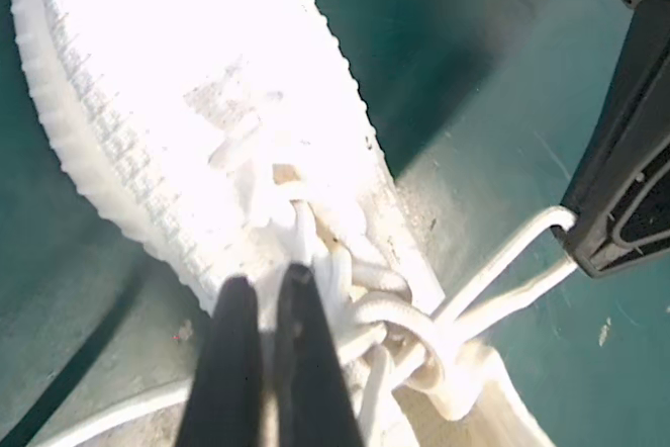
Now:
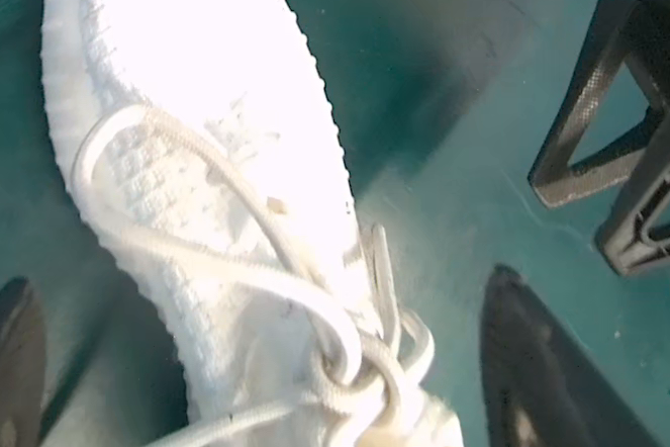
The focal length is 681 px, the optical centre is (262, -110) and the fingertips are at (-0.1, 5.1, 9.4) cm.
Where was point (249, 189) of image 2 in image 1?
[248, 162]
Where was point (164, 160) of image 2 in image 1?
[145, 139]
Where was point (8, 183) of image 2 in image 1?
[3, 166]
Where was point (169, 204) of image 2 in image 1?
[159, 180]
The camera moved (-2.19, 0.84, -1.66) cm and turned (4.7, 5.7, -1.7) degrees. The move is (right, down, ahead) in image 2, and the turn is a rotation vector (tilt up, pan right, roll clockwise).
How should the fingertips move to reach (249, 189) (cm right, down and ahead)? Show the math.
Match in image 1: (248, 162)
Lens distortion: small
Without the rotation = (248, 162) rotated by (-4.7, -5.7, 1.7) degrees = (169, 230)
Parallax in x = 169 − 249 = -80 px
Pixels from centre = 169 − 262 = -93 px
Depth = (focal length × move right − pixels from centre × move ahead) / parallax = (681 × (-2.19) − (-93) × (-1.66)) / (-80) = (-1491.39 − 154.38) / (-80) = -1645.77 / (-80) = 20.6 cm
Right of the camera ≈ -0.4 cm
Down from the camera ≈ 8.4 cm
From the fingertips = (right, down, depth) − fingertips = (-0.4, 8.4, 20.6) − (-0.1, 5.1, 9.4) = (-0.3, 3.3, 11.2) cm
Would closing now pinch that exact spot? no
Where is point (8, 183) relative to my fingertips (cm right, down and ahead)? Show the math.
Match in image 1: (3, 166)
Lens distortion: small
Without the rotation = (3, 166) rotated by (-4.7, -5.7, 1.7) degrees = (-100, 239)
Parallax in x = -100 − 8 = -108 px
Pixels from centre = -100 − 262 = -362 px
Depth = (focal length × move right − pixels from centre × move ahead) / parallax = (681 × (-2.19) − (-362) × (-1.66)) / (-108) = (-1491.39 − 600.92) / (-108) = -2092.31 / (-108) = 19.4 cm
Right of the camera ≈ -7.2 cm
Down from the camera ≈ 7.8 cm
From the fingertips = (right, down, depth) − fingertips = (-7.2, 7.8, 19.4) − (-0.1, 5.1, 9.4) = (-7.1, 2.7, 10.0) cm
Would closing now pinch that exact spot? no
